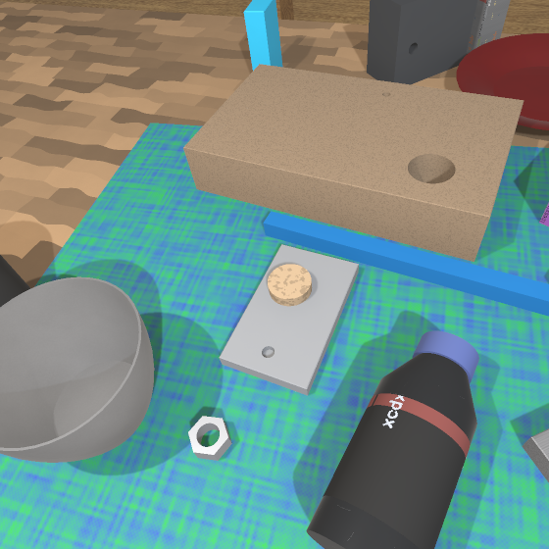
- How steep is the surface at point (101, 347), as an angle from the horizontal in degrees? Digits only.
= 66
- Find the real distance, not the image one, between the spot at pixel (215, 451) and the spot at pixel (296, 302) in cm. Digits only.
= 9.9
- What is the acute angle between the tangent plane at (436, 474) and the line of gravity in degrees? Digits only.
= 53
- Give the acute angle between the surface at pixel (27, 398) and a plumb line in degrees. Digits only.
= 22
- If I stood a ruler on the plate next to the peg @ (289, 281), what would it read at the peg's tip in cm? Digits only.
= 0.8
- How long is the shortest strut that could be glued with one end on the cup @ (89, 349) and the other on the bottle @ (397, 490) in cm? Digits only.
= 9.6
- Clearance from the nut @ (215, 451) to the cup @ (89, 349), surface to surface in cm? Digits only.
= 2.5
